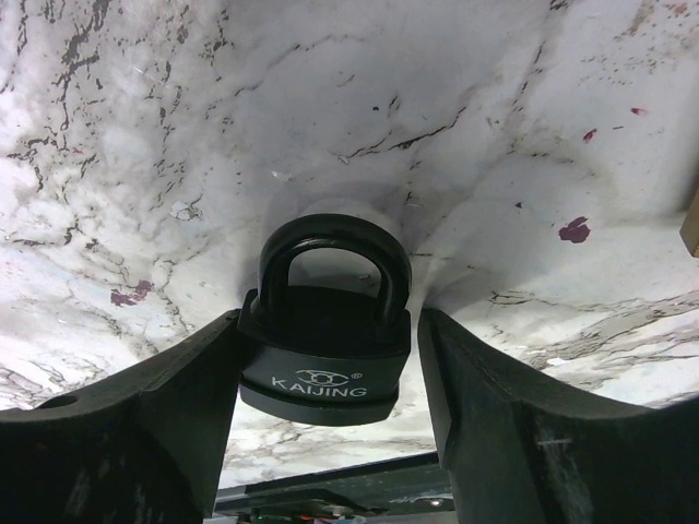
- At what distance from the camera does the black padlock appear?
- about 4.9 inches
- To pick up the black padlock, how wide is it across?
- about 2.0 inches
